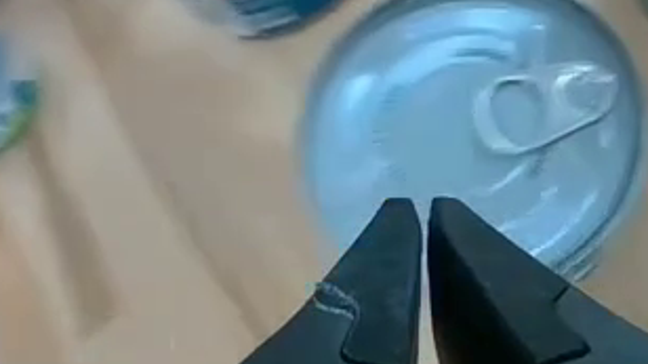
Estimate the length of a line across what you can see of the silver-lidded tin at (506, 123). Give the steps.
Actual span ≈ 8.6 cm
Edge pixels: (308, 97), (642, 141)
Span in pixels = √((642 − 308)² + (141 − 97)²) = 337 px
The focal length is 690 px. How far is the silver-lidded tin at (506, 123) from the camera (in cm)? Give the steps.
Distance = focal length × actual span ÷ span in pixels = 690 × 8.6 ÷ 337 = 17.6 cm
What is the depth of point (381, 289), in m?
0.074
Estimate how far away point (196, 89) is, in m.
0.423
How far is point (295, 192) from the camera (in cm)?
37.5
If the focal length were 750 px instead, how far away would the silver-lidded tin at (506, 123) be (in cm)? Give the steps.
Distance = focal length × actual span ÷ span in pixels = 750 × 8.6 ÷ 337 = 19.1 cm
